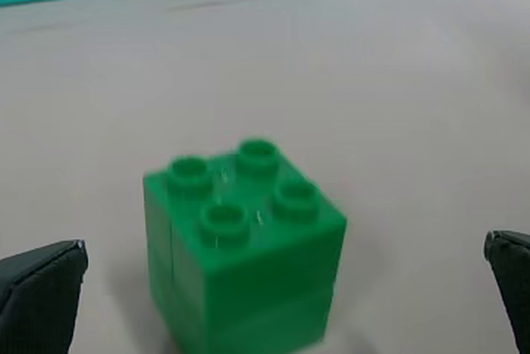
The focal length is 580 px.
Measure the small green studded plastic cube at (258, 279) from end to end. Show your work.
Real size ≈ 4.5 cm
Edge pixels: (203, 157), (291, 351)
Size in the image = √((291 − 203)² + (351 − 157)²) = 213 px
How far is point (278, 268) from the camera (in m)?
0.107
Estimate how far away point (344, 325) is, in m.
0.132
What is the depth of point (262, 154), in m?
0.122
